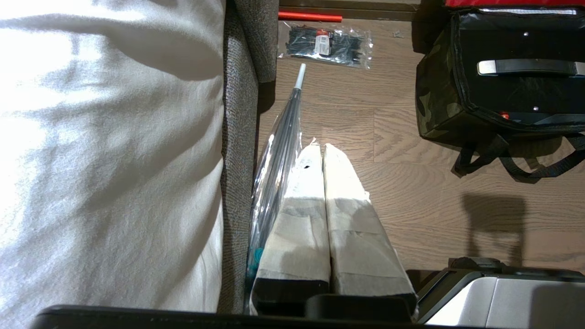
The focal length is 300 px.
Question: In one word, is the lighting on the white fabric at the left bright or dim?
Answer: Bright

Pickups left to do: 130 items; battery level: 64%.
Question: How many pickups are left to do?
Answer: There are 130 items left to pick up.

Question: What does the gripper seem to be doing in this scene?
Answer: Reaching down toward items on the floor

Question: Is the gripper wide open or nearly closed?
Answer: The gripper is nearly closed, with its two fingers side by side.

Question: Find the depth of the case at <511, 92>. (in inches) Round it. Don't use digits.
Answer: Twenty-one inches

